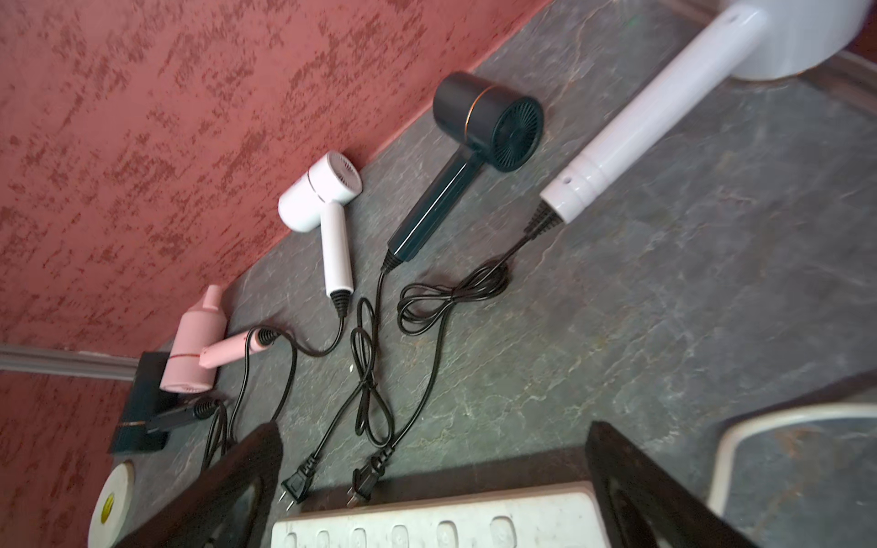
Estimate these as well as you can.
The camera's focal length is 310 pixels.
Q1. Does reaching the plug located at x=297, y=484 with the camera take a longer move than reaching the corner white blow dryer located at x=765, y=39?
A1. yes

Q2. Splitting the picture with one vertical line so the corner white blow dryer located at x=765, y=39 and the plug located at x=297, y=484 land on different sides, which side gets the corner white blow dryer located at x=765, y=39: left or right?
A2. right

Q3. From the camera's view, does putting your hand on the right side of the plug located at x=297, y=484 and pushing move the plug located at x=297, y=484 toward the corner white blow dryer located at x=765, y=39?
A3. no

